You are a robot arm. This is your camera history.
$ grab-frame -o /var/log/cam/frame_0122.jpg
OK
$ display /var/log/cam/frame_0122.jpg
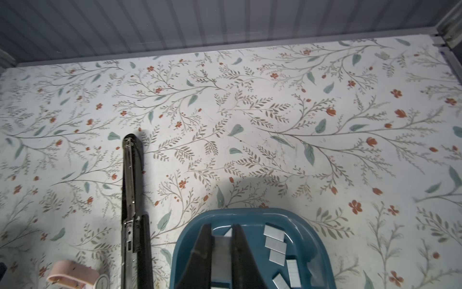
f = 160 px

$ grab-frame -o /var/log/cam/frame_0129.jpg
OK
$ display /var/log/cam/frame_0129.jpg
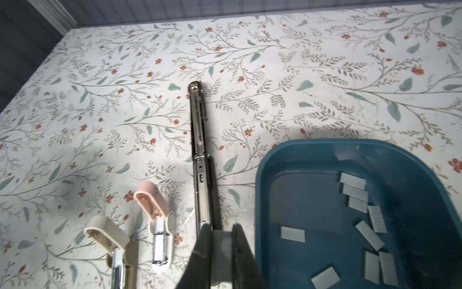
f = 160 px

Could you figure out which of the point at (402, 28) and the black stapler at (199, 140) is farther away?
The point at (402, 28)
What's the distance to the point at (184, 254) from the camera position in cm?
~21.6 cm
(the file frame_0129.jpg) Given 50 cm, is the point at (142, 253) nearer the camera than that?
Yes
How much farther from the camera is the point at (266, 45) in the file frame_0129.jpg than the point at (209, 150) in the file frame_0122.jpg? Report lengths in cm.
5.1 cm
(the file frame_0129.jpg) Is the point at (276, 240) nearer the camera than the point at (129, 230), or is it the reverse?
The point at (276, 240)
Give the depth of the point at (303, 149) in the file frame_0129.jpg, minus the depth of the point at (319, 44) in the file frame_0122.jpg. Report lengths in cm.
-17.0 cm
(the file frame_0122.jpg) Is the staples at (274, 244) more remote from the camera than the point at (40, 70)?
No
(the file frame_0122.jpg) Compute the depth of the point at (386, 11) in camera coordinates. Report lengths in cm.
~34.0 cm
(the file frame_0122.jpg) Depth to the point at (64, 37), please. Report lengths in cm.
~45.1 cm
